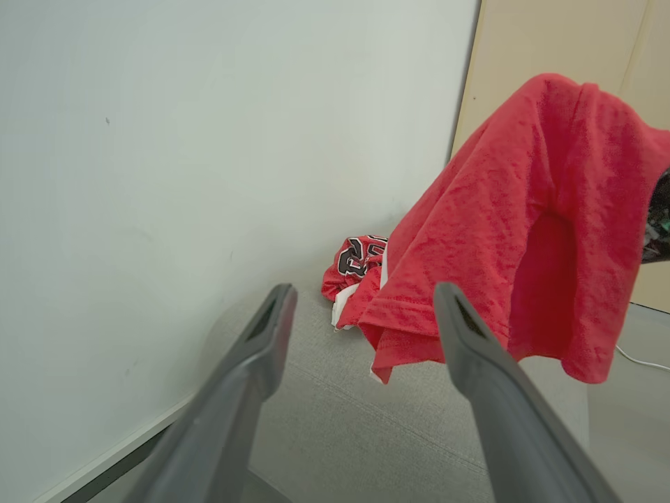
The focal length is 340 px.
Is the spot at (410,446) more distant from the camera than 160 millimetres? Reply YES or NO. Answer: YES
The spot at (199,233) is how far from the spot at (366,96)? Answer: 572 millimetres
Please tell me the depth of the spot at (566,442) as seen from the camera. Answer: 54 millimetres
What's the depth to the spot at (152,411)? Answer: 640 millimetres
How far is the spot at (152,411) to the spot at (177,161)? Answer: 462 millimetres
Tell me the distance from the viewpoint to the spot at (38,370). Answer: 466 millimetres
